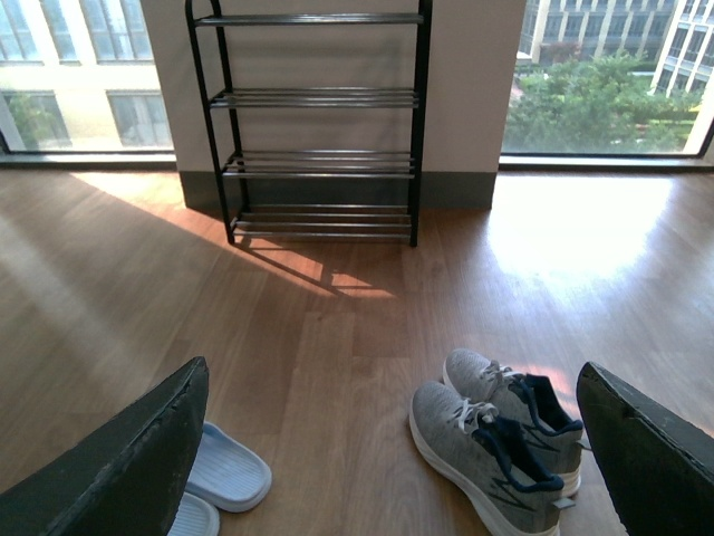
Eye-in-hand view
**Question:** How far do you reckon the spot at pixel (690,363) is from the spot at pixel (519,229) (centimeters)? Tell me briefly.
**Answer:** Straight line: 53.3 cm.

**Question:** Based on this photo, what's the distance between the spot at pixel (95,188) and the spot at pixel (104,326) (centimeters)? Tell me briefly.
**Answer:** That's roughly 81.0 cm.

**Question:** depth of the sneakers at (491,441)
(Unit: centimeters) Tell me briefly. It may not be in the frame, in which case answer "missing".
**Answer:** Maybe 54.1 cm.

